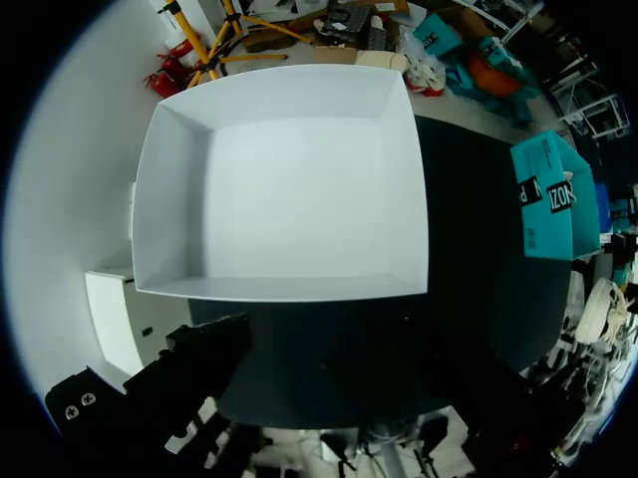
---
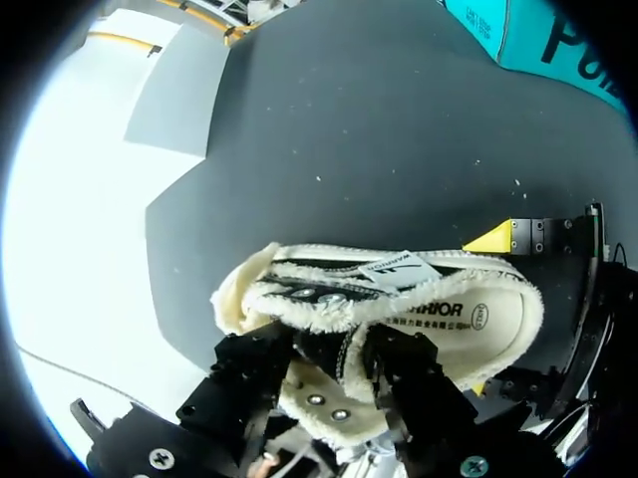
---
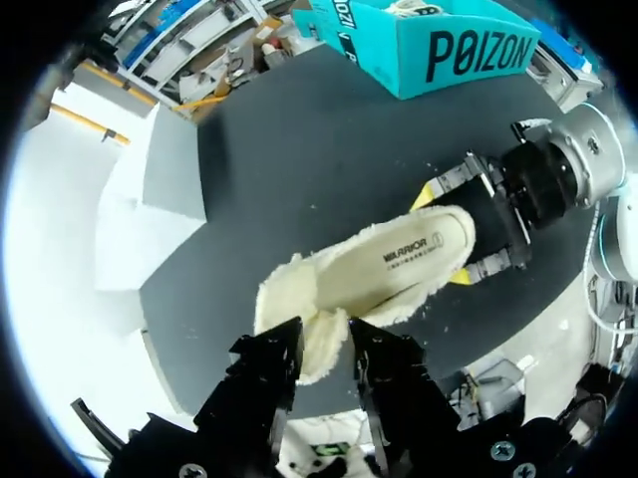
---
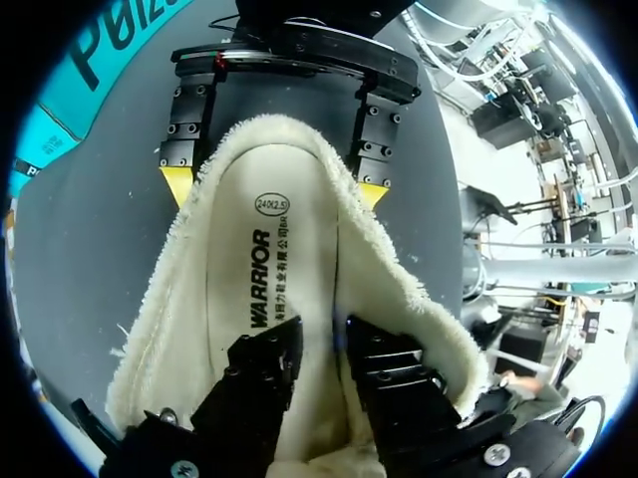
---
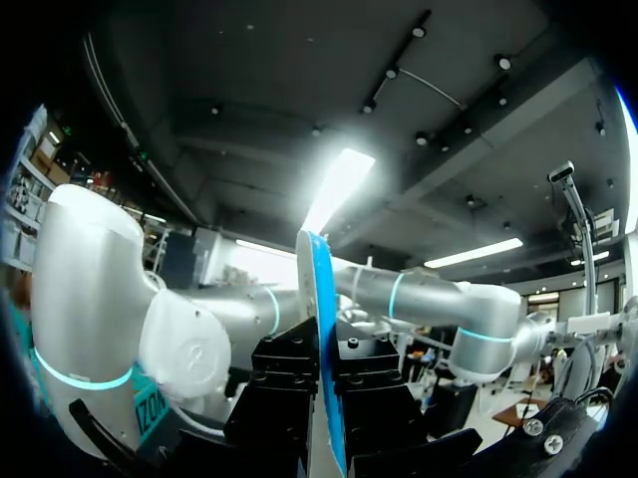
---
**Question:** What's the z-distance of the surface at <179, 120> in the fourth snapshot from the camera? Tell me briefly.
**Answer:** Looks like 7.5cm.

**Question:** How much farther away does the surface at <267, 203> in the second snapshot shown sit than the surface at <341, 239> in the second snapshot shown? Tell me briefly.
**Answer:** My estimate is 3.5cm.

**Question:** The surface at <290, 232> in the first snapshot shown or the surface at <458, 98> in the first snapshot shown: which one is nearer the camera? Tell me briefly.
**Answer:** The surface at <290, 232> in the first snapshot shown is nearer.

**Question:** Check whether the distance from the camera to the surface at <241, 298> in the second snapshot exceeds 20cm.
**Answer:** Nope.

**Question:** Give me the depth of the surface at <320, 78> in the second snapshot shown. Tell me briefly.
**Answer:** About 17.4cm.

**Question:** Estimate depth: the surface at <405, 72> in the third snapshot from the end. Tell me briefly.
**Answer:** Depth: 20.2cm.

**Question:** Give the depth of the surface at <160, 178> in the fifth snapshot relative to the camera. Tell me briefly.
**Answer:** Roughly 245.0cm.

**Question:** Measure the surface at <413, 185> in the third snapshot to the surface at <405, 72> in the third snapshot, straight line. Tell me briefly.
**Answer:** Best guess: 16.9cm.

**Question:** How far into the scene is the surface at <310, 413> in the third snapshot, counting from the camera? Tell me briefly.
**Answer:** Estimated at 25.1cm.

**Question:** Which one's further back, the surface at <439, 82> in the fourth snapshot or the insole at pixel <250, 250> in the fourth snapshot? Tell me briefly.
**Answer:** The surface at <439, 82> in the fourth snapshot, it's more distant.

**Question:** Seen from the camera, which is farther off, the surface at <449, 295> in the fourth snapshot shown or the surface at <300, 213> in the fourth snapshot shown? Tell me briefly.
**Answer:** Farther: the surface at <449, 295> in the fourth snapshot shown

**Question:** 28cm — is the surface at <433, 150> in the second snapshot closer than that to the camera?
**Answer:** Yep.

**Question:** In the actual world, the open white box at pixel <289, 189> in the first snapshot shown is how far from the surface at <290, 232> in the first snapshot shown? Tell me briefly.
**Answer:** About 7.2cm.

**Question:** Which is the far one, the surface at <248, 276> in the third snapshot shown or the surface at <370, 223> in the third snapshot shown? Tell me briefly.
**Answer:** The surface at <248, 276> in the third snapshot shown.

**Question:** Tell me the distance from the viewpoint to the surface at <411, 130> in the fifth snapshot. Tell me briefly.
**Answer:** Depth: 167.5cm.

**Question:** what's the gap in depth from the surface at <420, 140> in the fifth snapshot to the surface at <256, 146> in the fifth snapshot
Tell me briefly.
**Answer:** 59.0cm, approximately.

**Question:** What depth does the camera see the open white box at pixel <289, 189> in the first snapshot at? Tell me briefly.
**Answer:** Maybe 34.1cm.

